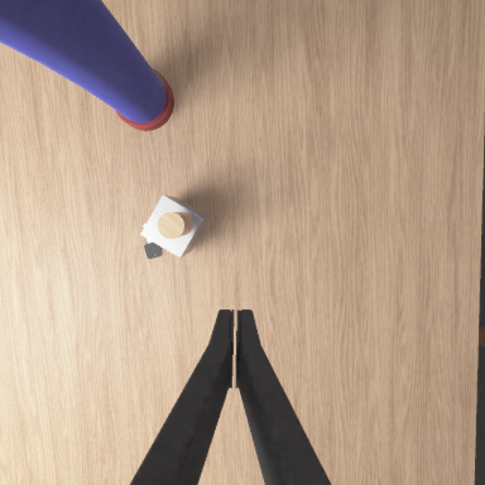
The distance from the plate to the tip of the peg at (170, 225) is 5.8 cm.
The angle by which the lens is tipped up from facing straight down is 6°.
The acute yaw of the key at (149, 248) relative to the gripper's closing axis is 74°.
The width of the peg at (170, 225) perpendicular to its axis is 3.2 cm.
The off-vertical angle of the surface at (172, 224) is 90°.
